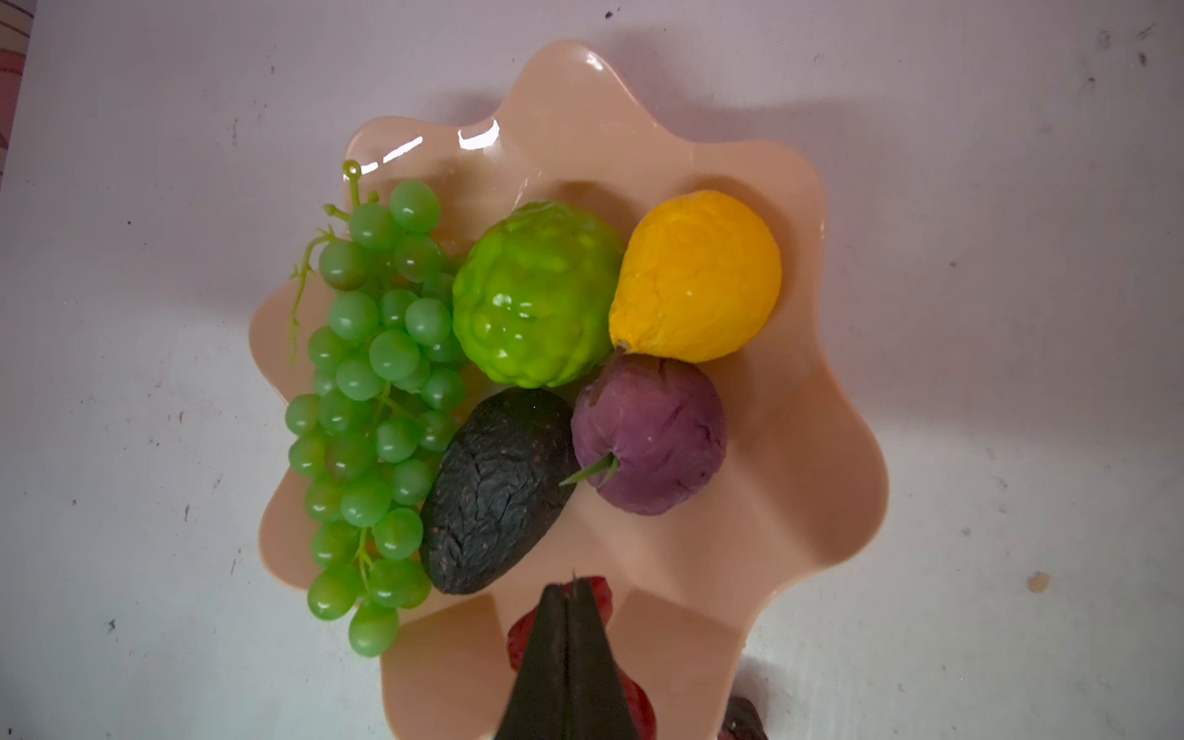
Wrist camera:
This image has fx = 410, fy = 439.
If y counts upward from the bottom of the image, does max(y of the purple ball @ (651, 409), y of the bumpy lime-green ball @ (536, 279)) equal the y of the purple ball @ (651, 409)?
no

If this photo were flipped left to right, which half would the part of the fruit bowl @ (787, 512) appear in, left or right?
left

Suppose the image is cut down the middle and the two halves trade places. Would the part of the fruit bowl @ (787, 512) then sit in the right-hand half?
no

